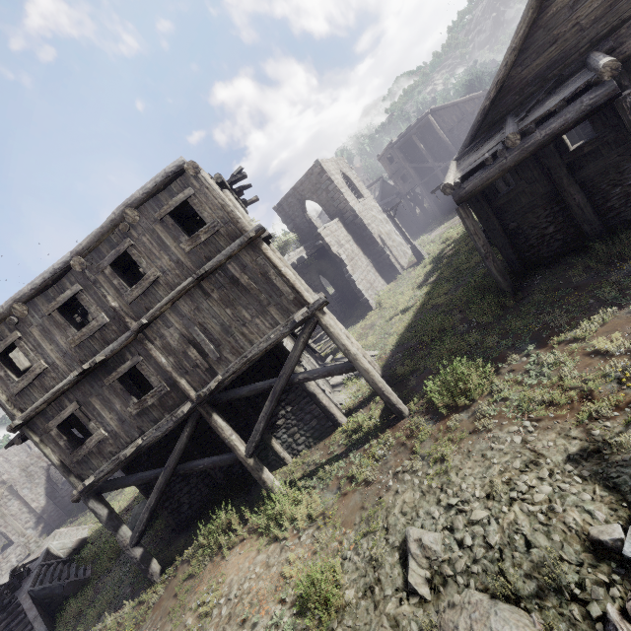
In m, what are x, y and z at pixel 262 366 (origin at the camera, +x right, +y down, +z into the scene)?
(-2.01, 1.93, 12.00)

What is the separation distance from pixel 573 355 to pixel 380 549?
245 inches

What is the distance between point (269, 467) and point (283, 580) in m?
5.25

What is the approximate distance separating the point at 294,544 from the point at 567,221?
45.1ft

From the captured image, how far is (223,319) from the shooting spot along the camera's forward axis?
31.5 ft

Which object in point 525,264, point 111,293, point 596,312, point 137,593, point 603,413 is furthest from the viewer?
point 525,264

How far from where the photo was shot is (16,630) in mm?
12344

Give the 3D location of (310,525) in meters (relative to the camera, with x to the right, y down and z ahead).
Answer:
(-0.15, 5.63, 8.48)

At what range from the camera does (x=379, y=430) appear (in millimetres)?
10078

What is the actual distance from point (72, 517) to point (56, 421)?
33.6 meters

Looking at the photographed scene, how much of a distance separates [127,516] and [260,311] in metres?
18.7

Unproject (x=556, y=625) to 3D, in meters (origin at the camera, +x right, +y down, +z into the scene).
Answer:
(3.17, 4.07, 4.14)

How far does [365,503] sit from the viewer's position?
26.1ft

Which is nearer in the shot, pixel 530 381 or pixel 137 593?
pixel 530 381

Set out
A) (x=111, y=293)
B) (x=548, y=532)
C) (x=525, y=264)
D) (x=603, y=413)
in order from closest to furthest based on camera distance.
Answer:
1. (x=548, y=532)
2. (x=603, y=413)
3. (x=111, y=293)
4. (x=525, y=264)

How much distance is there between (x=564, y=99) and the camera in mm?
8523

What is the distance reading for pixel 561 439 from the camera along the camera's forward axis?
19.5ft

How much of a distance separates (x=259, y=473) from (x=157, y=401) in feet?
12.8

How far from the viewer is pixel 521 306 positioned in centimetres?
1077

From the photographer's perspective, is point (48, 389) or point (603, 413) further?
point (48, 389)

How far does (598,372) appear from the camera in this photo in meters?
6.49

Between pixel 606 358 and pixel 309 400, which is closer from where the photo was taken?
pixel 606 358

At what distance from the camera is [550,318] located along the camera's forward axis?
9.11 meters
